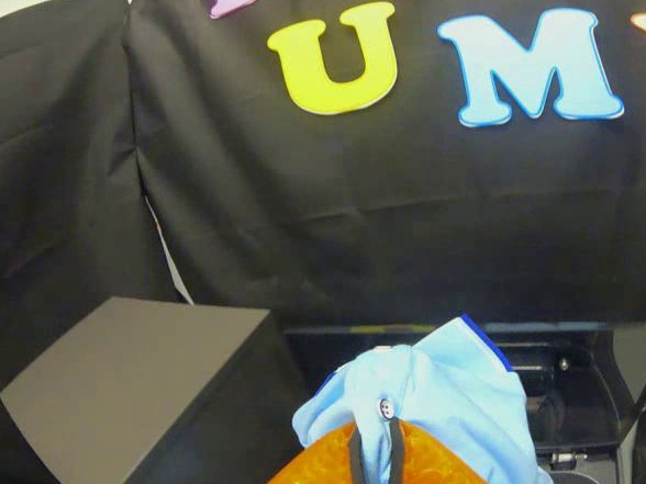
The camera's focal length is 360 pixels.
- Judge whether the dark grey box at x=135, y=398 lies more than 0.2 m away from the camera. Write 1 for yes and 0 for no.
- 1
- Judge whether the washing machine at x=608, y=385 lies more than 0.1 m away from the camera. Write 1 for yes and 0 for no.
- 1
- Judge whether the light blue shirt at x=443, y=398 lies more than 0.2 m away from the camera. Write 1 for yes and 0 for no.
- 0
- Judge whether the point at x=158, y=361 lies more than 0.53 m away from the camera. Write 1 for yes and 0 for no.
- 0
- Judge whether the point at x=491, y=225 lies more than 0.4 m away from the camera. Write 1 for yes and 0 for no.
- 1
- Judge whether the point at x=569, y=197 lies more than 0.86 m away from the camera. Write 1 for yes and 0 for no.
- 0
